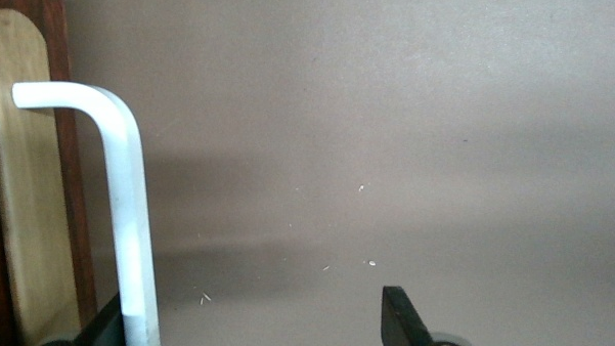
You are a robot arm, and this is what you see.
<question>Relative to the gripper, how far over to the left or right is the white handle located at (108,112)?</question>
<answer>1.7 inches to the left.</answer>
